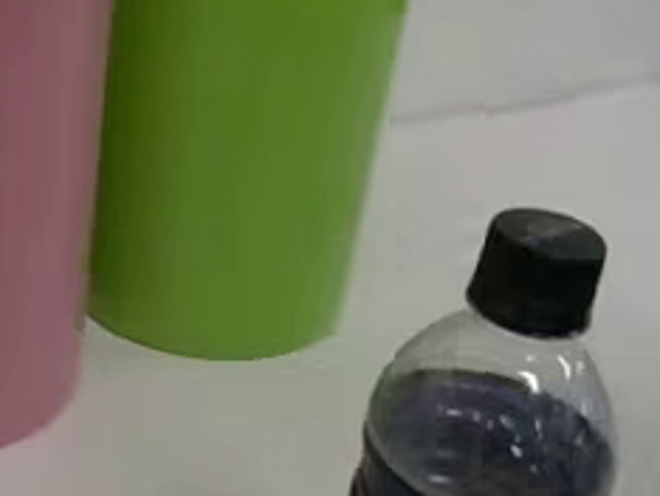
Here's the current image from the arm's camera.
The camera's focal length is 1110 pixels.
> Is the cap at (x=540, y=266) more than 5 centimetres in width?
no
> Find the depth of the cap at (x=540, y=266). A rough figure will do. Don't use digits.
twenty-seven centimetres
